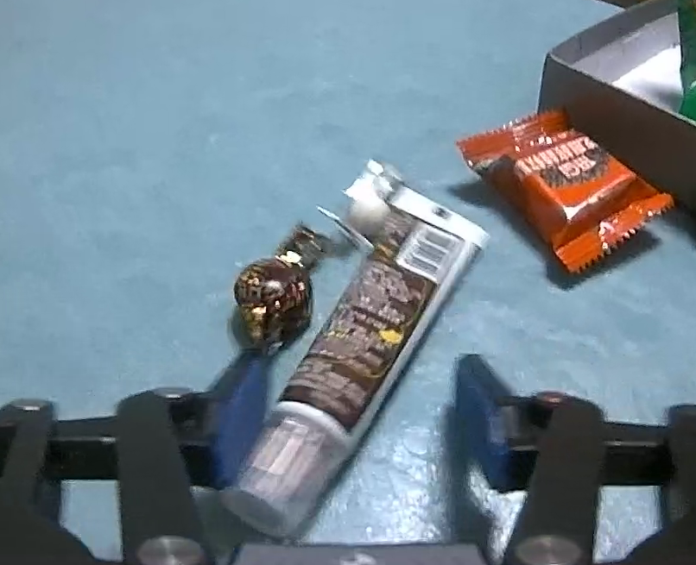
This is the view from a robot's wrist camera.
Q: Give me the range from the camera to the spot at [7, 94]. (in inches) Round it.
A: 14 in.
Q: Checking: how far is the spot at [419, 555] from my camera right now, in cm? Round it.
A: It's about 7 cm away.
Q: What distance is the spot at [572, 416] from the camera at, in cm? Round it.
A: I'd say 10 cm.
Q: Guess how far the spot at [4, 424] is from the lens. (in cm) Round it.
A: Approximately 9 cm.
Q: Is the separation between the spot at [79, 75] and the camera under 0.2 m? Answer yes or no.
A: No
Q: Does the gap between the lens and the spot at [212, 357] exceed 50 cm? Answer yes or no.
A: No
